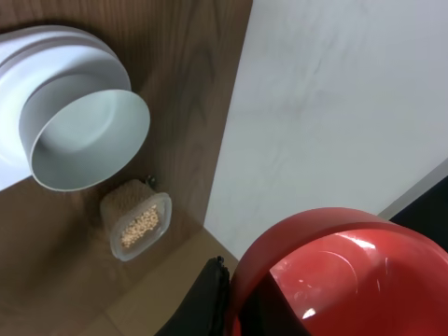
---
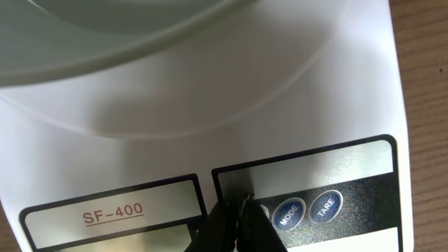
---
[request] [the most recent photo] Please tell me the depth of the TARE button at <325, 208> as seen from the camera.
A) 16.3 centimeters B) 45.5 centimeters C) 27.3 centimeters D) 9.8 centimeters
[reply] D)
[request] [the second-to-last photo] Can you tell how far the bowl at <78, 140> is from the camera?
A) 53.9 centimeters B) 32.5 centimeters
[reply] B)
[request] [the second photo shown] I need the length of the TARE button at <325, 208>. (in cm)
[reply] 1.5 centimeters
